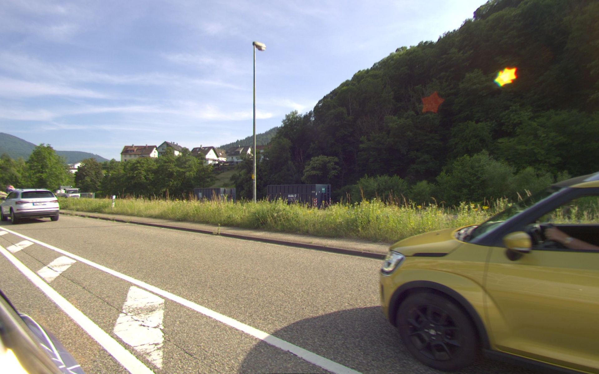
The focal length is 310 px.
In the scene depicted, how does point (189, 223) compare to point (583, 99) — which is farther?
point (583, 99)

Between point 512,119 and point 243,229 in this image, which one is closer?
point 243,229

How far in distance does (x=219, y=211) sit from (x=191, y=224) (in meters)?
1.20

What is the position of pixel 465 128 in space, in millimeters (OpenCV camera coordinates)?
(39506, -12889, 72307)

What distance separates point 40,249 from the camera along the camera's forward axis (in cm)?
814

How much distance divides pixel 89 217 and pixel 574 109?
2958 inches

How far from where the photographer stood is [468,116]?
259ft

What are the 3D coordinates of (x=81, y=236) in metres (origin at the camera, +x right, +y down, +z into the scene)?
(-7.18, 1.66, 10.50)

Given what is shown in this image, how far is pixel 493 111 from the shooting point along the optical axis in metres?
73.1

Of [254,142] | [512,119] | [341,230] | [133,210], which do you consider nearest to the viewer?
[341,230]

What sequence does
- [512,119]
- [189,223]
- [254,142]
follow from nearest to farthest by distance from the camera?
[189,223]
[254,142]
[512,119]

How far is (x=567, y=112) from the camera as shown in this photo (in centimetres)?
5664

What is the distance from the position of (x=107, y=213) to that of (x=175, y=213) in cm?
747

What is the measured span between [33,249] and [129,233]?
2763 millimetres

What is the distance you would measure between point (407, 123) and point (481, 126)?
52.5 feet

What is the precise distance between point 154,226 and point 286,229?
238 inches

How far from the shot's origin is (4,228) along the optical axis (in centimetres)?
1393

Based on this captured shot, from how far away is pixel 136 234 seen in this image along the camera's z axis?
1056 centimetres

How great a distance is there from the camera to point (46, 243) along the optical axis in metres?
9.31

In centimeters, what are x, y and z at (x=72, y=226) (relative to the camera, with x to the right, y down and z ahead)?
(-988, 176, 1381)

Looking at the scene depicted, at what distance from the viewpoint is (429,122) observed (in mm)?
74881

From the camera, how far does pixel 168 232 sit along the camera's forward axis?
10.7m

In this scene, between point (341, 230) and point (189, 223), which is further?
point (189, 223)
